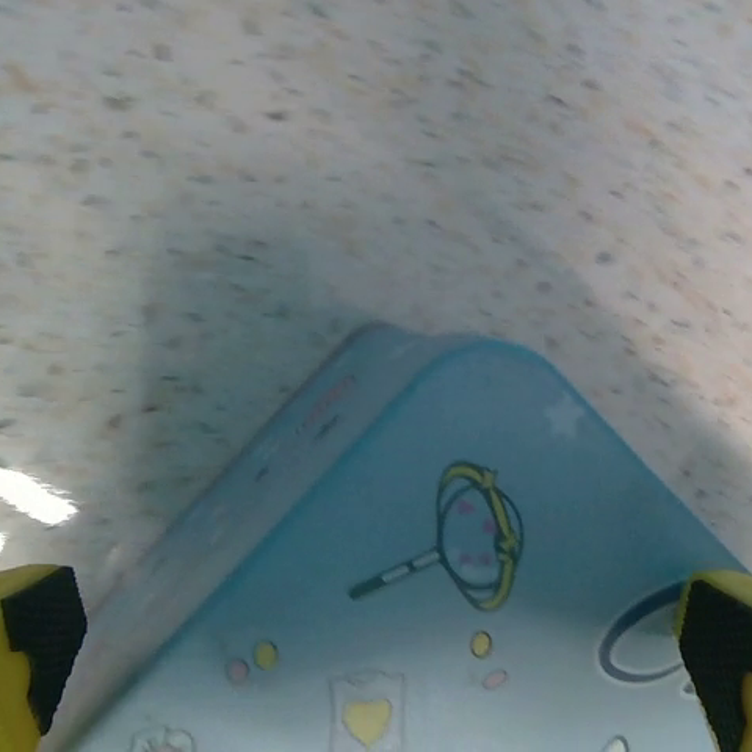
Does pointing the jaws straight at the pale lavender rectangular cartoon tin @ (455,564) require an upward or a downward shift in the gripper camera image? Up, toward the pale lavender rectangular cartoon tin @ (455,564).
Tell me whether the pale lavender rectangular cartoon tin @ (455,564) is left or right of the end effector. Hmm, right.
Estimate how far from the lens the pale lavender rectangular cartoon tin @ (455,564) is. I'd estimate 0.085 meters.
